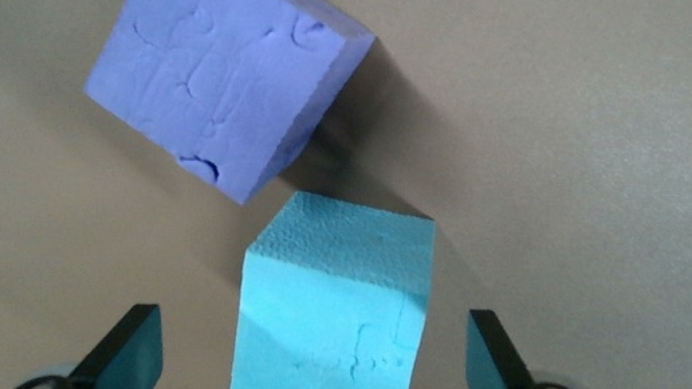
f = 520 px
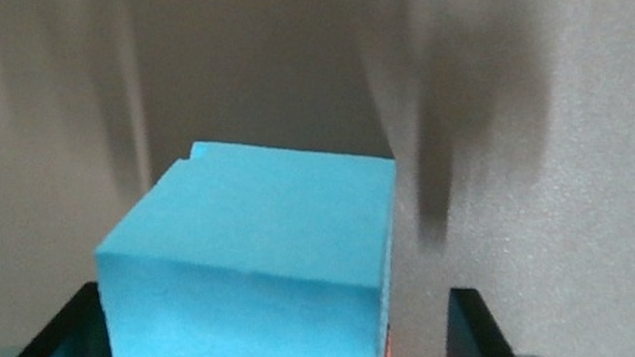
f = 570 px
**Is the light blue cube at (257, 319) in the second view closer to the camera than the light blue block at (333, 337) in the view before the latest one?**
yes

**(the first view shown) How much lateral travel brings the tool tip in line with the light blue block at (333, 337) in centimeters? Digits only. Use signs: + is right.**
+0.6

